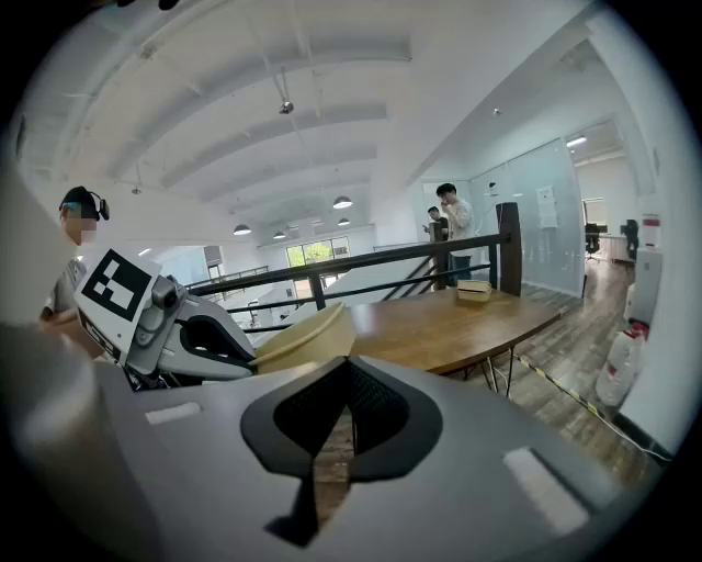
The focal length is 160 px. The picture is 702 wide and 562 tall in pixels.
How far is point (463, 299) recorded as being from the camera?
2.447 feet

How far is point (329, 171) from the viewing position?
430.9 centimetres

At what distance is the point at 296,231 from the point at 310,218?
706 mm

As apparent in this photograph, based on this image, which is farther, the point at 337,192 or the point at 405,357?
the point at 337,192

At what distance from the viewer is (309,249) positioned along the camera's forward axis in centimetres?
595.4

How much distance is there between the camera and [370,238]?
587.4 centimetres

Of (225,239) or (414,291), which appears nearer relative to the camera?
(414,291)

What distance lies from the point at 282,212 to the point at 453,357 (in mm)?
6330

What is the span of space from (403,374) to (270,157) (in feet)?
15.441

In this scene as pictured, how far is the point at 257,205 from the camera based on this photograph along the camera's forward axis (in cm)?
514.5

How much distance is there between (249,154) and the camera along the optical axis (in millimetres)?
2916

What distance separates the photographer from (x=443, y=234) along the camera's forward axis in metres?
2.483

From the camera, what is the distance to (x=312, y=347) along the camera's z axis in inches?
6.27

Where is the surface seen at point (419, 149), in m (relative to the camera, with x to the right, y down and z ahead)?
(1.024, -1.868, 1.990)

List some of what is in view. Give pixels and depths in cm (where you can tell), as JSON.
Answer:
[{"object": "container", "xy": [308, 333]}, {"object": "table", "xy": [449, 321], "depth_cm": 59.1}]

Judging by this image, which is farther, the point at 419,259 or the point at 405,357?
the point at 419,259

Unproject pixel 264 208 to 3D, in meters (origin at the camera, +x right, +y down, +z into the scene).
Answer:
(-3.058, -2.453, 5.318)

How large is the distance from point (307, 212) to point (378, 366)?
20.625 feet
